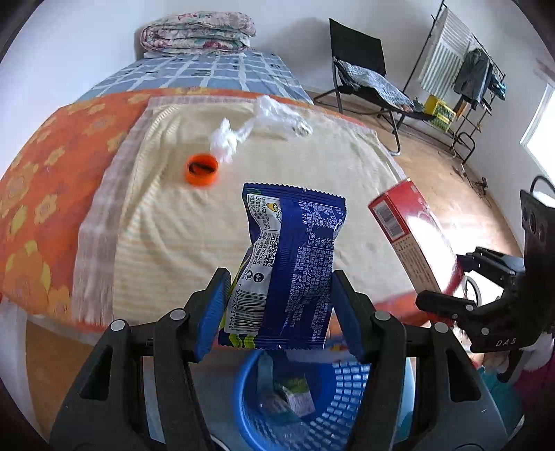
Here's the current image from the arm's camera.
What is the distance between the camera and point <275, 277>, in cm? Round it. Leave out the unit.
Answer: 10
I need to know which is nearer the camera, point <304, 69> or point <335, 266>.
Answer: point <335, 266>
Need to know the nearer one: point <402, 209> or point <154, 180>.
Answer: point <402, 209>
How far into the scene is point <264, 342>, counting from the camera, in cm? Round it. Leave out the unit.
Answer: 10
From where this photo was taken, how far away is point <377, 333>, in cm? Round it. Leave out the unit.
Answer: 6
Please give distance of point <275, 277> from point <154, 180>. (Unit: cm) Round it. Leave out the unit.
Answer: 25
Report the point-to-point distance between point <402, 209> and point <264, 342>. (Unit: cm) Round it. Leave out the unit.
Answer: 14
